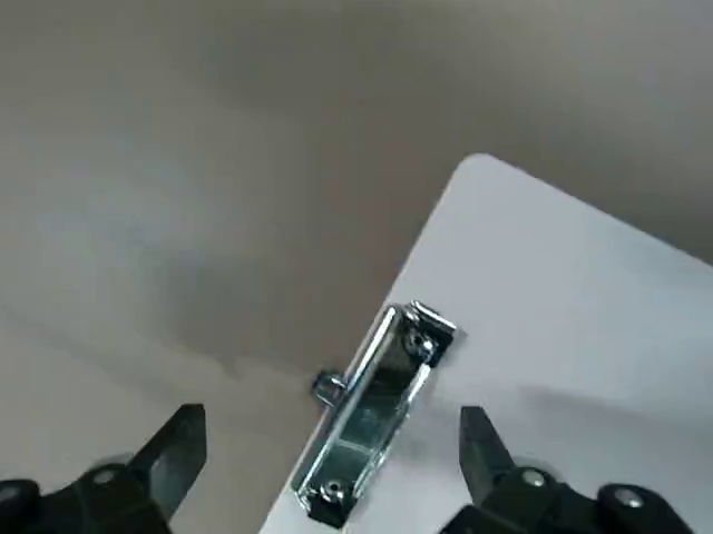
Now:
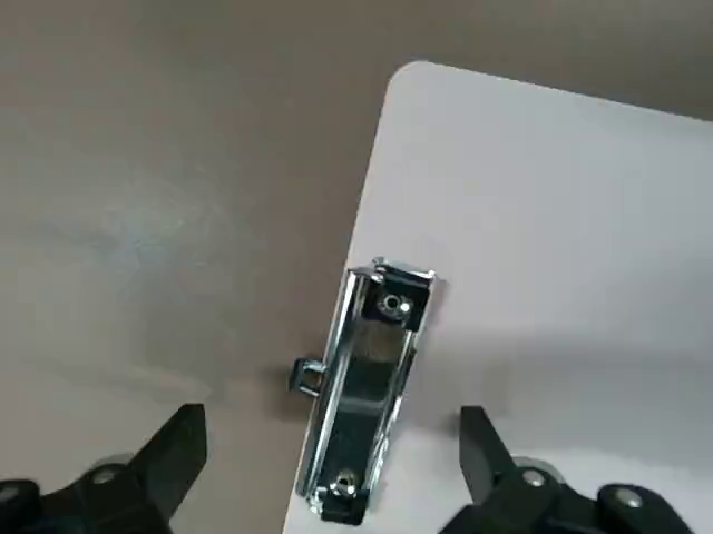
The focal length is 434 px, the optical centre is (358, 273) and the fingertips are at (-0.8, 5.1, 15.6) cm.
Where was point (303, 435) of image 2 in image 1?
[306, 440]
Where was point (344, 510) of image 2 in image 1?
[331, 512]
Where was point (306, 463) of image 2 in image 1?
[306, 465]
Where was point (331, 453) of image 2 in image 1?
[329, 461]
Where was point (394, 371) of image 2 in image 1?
[405, 398]
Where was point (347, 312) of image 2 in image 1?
[380, 339]
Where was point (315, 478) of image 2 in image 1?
[311, 480]
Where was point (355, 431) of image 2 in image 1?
[357, 445]
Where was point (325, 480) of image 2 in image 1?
[318, 483]
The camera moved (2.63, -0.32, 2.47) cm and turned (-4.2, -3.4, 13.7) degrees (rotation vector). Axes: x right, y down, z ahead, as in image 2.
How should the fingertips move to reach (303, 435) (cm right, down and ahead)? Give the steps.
Same point in image 1: (306, 440)
Lens distortion: small
Corrected for the turn = (306, 440) rotated by (4.2, 3.4, -13.7) degrees = (369, 409)
Shift in x = 369 − 303 = 66 px
Pixels from centre = 369 − 358 = 11 px
Depth = (focal length × move right − pixels from centre × move ahead) / shift = (434 × 2.63 − 11 × 2.47) / 66 = (1141.42 − 27.17) / 66 = 1114.25 / 66 = 16.9 cm
Right of the camera = (x − centre x) × depth / focal length = (303 − 358) × 16.9 / 434 = -2.1 cm
Down from the camera = (y − centre y) × depth / focal length = (435 − 273) × 16.9 / 434 = 6.3 cm
From the fingertips = (right, down, depth) − fingertips = (-2.1, 6.3, 16.9) − (-0.8, 5.1, 15.6) = (-1.3, 1.2, 1.3) cm
Would closing now pinch that exact spot? maybe
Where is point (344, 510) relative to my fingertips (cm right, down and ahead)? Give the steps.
Same point in image 1: (331, 512)
Lens distortion: small
Corrected for the turn = (331, 512) rotated by (4.2, 3.4, -13.7) degrees = (409, 469)
Shift in x = 409 − 344 = 65 px
Pixels from centre = 409 − 358 = 51 px
Depth = (focal length × move right − pixels from centre × move ahead) / shift = (434 × 2.63 − 51 × 2.47) / 65 = (1141.42 − 125.97) / 65 = 1015.45 / 65 = 15.6 cm
Right of the camera = (x − centre x) × depth / focal length = (344 − 358) × 15.6 / 434 = -0.5 cm
Down from the camera = (y − centre y) × depth / focal length = (510 − 273) × 15.6 / 434 = 8.5 cm
From the fingertips = (right, down, depth) − fingertips = (-0.5, 8.5, 15.6) − (-0.8, 5.1, 15.6) = (0.3, 3.4, 0.0) cm
Would closing now pinch that exact spot? no
